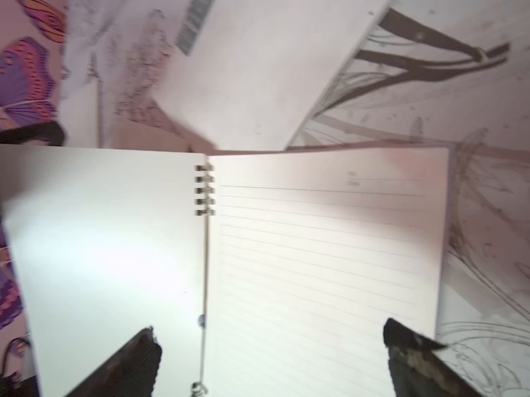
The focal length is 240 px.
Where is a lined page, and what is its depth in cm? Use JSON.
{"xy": [327, 225], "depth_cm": 17.0}
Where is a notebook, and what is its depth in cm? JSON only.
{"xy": [266, 256], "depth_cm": 19.8}
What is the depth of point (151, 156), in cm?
21.1
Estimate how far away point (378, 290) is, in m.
0.151
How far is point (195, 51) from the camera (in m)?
0.237
